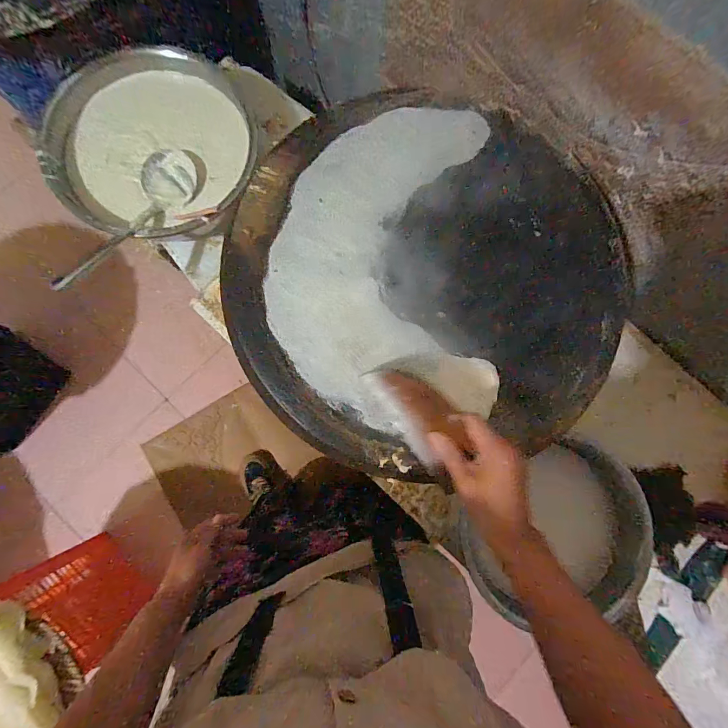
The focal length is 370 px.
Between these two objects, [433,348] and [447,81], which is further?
[447,81]

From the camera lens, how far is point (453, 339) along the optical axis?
48.4 centimetres

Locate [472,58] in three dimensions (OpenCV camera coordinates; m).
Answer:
(0.183, -0.512, 0.618)

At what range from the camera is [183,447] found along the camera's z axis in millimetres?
1224

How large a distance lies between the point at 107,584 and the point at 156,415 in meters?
0.645

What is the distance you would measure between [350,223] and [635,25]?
1.390 ft

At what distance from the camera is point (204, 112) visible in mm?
715

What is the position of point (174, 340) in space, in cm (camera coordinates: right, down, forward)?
(-70.8, -8.6, 136.6)

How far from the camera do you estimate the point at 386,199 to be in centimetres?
49.4

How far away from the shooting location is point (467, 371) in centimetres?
46.6

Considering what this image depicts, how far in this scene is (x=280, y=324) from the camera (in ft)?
1.555

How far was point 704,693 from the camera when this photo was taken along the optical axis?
2.210 feet

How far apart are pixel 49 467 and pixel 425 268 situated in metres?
1.330

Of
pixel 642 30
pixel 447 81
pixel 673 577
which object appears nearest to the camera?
pixel 642 30

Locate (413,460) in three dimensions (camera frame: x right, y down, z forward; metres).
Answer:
(0.062, 0.121, 0.459)

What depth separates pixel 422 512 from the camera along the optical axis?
73.2 cm

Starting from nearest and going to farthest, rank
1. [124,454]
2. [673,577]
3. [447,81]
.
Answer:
[447,81] < [673,577] < [124,454]

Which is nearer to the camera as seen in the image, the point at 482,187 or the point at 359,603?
the point at 359,603

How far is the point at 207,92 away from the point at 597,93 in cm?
68.3

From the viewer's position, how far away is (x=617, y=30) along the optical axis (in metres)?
0.472

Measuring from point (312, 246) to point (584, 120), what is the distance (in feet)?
1.518

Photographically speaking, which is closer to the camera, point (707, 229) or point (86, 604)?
point (707, 229)

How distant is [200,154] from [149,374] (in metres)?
0.870
